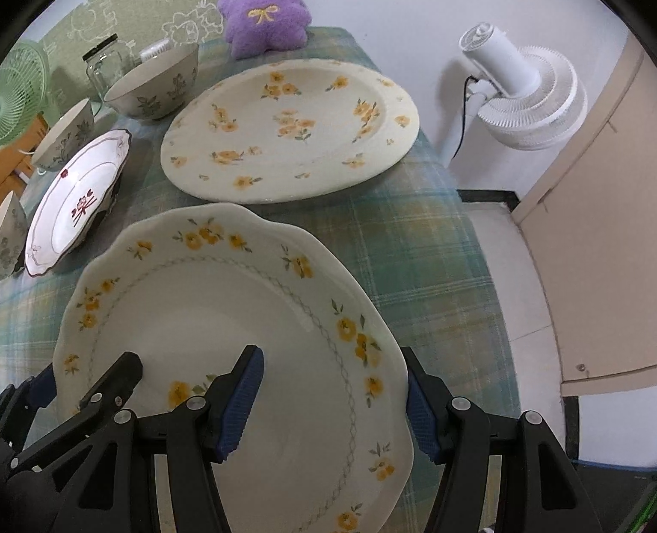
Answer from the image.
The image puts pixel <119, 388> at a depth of 0.089 meters.
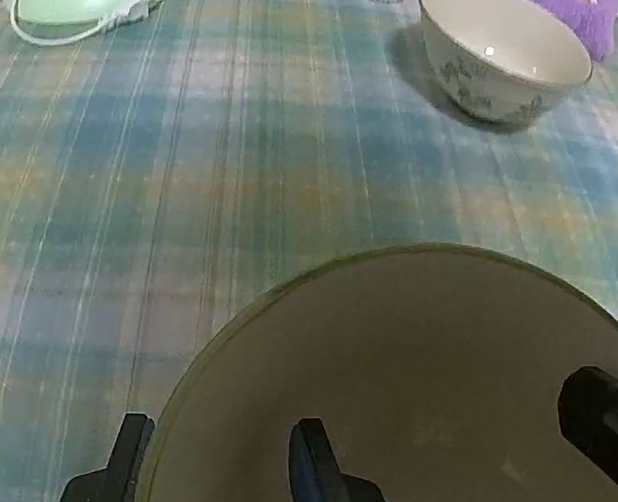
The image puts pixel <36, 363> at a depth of 0.221 meters.
